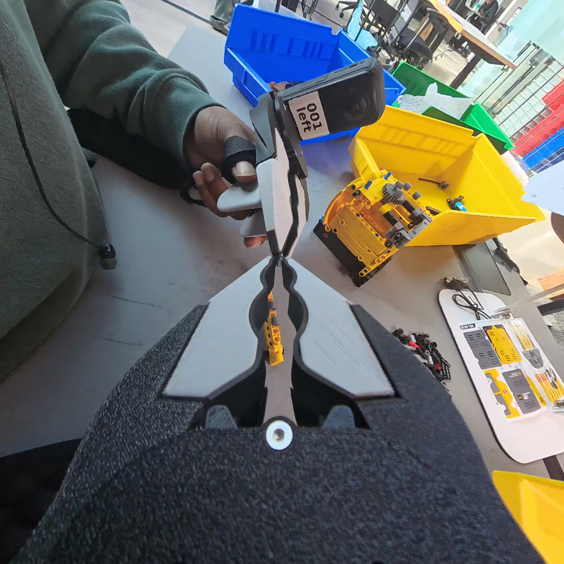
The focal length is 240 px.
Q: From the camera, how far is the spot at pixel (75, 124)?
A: 10.4 in or so.
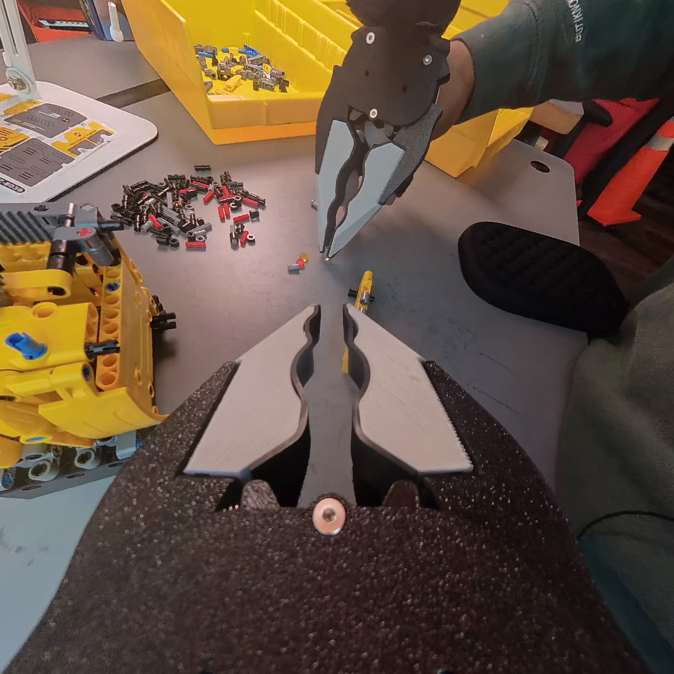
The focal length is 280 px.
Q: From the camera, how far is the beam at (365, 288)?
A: 9.1 in or so.
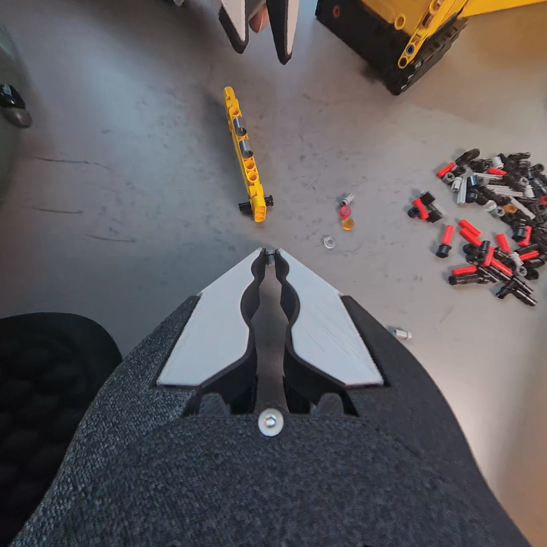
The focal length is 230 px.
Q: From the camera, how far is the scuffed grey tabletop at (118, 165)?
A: 6.4 in or so.
